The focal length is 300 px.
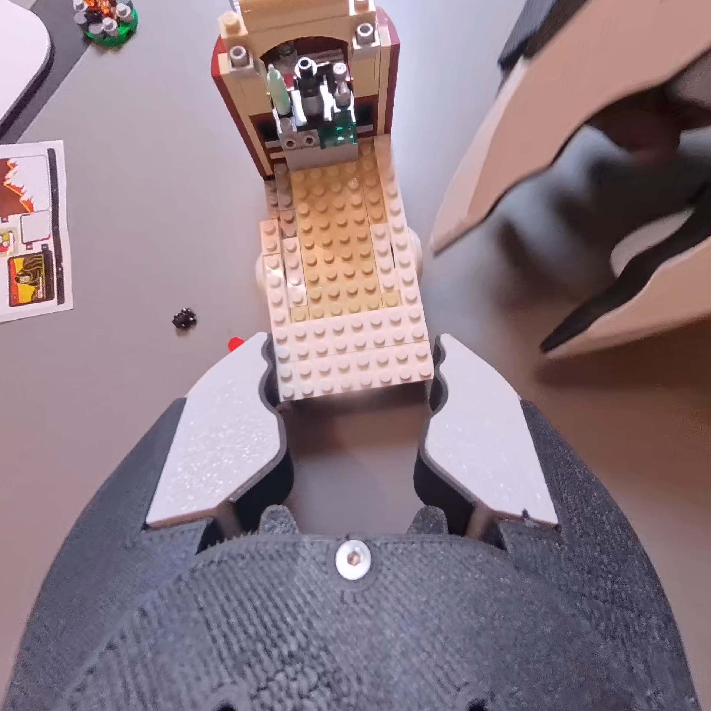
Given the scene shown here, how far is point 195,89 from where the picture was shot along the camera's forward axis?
16.8 centimetres

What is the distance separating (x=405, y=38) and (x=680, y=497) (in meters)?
0.269

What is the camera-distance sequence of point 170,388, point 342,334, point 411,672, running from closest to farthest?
1. point 411,672
2. point 342,334
3. point 170,388

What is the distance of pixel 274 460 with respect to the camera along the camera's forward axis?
0.071m

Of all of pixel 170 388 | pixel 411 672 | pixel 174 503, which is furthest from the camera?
pixel 170 388

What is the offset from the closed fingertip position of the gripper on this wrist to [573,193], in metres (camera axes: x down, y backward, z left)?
(-0.073, -0.008, -0.111)

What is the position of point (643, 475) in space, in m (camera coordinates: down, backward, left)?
(0.054, -0.134, -0.130)

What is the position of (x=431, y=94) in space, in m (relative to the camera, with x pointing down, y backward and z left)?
(-0.142, -0.162, -0.041)

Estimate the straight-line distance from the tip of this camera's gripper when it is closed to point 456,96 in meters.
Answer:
0.143

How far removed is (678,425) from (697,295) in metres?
0.085

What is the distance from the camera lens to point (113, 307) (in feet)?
0.507

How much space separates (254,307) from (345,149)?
83mm

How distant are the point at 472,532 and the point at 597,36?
0.398ft

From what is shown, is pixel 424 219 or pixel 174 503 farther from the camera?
pixel 424 219

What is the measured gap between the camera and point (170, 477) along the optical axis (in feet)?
0.218

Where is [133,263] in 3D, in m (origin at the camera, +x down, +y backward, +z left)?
(-0.049, -0.157, 0.117)

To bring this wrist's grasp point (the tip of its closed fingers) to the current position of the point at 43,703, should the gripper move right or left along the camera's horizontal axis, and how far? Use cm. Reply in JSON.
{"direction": "left", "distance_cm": 4.0}

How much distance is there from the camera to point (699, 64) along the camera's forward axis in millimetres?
80

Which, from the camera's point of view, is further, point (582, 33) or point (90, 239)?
point (90, 239)

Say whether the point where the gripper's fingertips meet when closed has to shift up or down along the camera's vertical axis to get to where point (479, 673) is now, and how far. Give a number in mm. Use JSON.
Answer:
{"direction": "down", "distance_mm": 51}

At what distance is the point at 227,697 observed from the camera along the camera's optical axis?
0.037m

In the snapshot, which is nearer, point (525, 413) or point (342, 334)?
point (525, 413)

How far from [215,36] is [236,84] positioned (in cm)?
11.8

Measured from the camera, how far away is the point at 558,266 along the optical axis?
5.82 inches

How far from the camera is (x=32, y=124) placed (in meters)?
0.169

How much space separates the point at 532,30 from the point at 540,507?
11.9 cm

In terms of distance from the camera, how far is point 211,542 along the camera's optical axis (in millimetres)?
60
